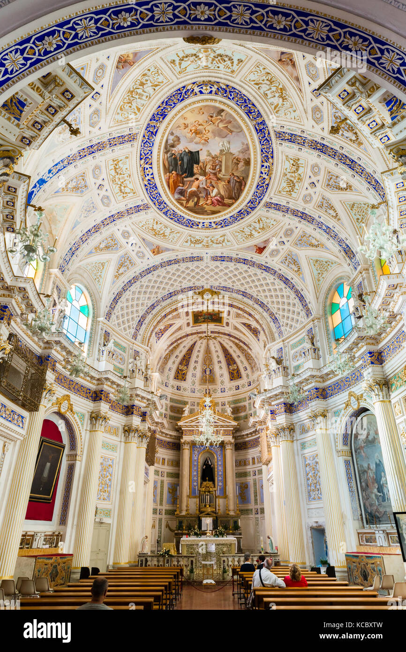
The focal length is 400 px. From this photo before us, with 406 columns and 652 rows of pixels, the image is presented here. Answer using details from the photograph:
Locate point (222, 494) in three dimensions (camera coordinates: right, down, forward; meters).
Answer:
(1.20, 10.40, 24.94)

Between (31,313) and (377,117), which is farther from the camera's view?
(31,313)

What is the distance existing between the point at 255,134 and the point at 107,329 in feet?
33.6

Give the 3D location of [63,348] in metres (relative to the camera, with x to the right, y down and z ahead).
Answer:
(-4.90, 0.78, 14.20)

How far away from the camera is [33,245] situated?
7.88m

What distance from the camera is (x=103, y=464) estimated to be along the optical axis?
16.7 m

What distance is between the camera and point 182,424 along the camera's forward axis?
26.0 meters

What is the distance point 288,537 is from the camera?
16781 millimetres

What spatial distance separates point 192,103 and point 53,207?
5805mm

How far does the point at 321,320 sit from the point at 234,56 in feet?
35.7

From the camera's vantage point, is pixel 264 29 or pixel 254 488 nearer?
pixel 264 29

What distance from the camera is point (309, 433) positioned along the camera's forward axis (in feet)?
57.9

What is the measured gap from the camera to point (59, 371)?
14.5 metres

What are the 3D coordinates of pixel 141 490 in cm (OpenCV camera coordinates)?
(-285, 761, 1870)

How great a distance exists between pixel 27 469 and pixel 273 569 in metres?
8.69

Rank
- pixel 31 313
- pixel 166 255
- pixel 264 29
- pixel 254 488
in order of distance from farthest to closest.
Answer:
pixel 254 488 → pixel 166 255 → pixel 31 313 → pixel 264 29

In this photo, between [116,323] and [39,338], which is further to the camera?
[116,323]

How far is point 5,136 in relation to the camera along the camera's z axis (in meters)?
6.31

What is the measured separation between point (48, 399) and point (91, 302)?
17.8 feet

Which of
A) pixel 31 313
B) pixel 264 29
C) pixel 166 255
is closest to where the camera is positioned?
pixel 264 29

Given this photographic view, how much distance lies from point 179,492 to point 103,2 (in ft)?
79.9

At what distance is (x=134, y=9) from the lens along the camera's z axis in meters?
6.01

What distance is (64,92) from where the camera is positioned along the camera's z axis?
6520 millimetres
